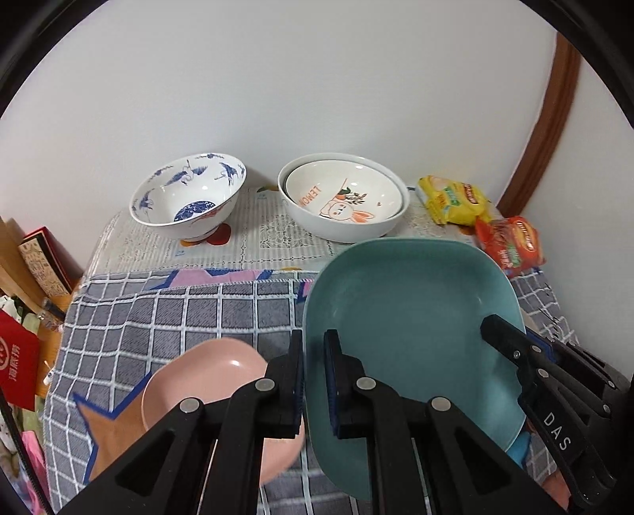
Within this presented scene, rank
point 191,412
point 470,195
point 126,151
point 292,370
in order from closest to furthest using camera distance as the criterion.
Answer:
point 191,412, point 292,370, point 126,151, point 470,195

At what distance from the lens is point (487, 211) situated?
393mm

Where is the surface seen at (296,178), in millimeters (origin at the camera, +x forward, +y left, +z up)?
(371, 25, 158)

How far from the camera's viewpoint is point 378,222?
0.285m

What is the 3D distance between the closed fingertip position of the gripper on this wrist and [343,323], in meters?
0.023

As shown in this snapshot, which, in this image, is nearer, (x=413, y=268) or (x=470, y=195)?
(x=413, y=268)

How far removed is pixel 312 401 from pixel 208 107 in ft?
1.352

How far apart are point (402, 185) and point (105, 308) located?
48.4 cm

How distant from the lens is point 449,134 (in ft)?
1.247

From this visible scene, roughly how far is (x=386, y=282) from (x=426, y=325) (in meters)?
0.040

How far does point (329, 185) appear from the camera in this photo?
40.8 cm

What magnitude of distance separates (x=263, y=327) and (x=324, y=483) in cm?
18.1

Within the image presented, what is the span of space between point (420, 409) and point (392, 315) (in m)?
0.083

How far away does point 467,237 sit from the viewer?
0.395 m

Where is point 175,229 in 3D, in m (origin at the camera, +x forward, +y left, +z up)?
(0.262, 0.169, 0.057)

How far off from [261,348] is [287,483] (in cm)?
14.6

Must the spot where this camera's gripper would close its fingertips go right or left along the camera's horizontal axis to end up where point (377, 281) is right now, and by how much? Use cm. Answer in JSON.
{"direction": "right", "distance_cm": 4.2}

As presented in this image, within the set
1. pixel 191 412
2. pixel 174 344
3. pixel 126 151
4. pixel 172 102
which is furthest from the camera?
pixel 126 151

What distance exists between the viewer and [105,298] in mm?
259

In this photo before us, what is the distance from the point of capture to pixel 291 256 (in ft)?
1.093

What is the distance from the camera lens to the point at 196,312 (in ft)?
0.840

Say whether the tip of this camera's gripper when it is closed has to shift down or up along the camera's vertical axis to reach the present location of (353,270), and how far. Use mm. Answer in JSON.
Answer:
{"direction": "up", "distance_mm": 38}

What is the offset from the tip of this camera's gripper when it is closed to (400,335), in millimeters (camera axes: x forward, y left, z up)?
(13, -56, -3)

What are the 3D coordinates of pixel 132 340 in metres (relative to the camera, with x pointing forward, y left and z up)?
(0.221, 0.211, -0.076)

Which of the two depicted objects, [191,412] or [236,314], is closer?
[191,412]

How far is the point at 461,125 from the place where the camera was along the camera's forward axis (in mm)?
361
